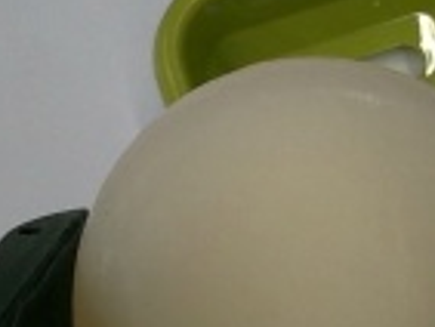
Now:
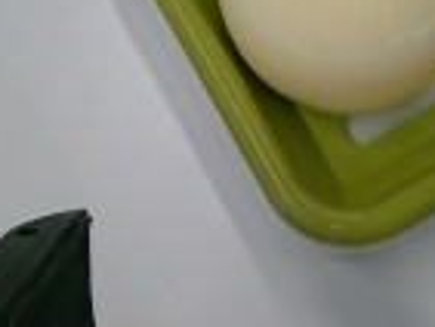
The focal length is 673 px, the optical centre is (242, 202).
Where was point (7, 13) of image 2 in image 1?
[31, 116]
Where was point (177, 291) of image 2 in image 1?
out of view
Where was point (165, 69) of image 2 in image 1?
hidden
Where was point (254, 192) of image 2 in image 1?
out of view
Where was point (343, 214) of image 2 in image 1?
out of view
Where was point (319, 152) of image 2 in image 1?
out of view
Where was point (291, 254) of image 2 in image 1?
out of view
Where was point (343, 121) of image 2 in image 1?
out of view
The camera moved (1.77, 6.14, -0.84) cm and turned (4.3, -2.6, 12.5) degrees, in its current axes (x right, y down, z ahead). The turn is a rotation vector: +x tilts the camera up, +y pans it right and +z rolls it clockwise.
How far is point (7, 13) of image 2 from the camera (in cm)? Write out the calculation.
Same point in image 1: (31, 116)
Lens distortion: small
With the camera's turn undone = (31, 116) rotated by (-4.3, 2.6, -12.5) degrees = (57, 211)
Shift in y = 211 - 13 = 198 px
Pixels from centre = 211 - 202 = 9 px
Depth = (focal length * move down - pixels from centre * move ahead) / shift = (673 * 6.14 - 9 * (-0.84)) / 198 = (4132.22 - (-7.56)) / 198 = 4139.78 / 198 = 20.9 cm
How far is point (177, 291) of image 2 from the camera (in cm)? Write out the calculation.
Same point in image 1: out of view, so can't triangulate
Depth by eye ≈ 18.8 cm
